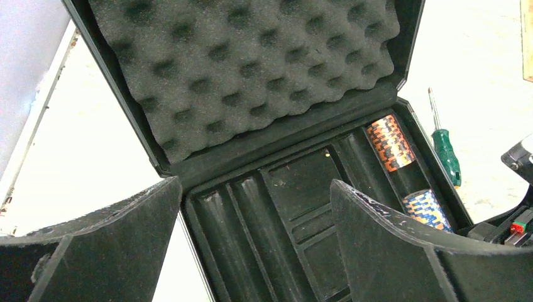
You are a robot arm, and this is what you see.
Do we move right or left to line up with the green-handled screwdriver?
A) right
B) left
A

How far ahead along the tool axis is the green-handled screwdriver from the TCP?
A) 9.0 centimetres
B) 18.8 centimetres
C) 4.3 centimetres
B

